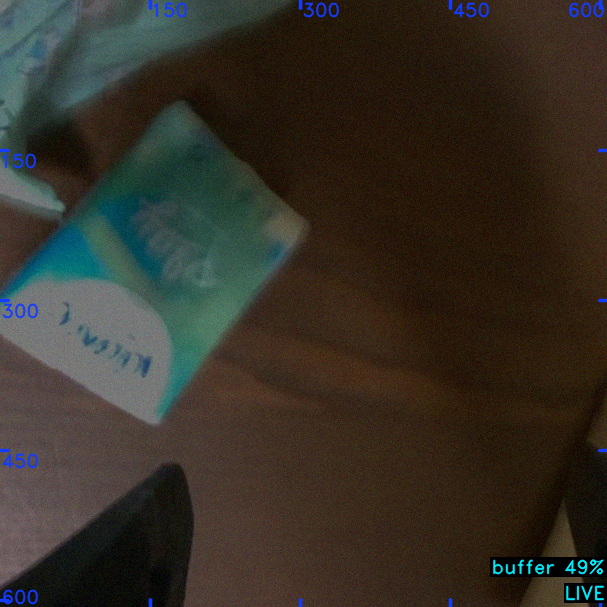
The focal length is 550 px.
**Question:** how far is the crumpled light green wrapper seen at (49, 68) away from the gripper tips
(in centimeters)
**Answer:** ~11.2 centimeters

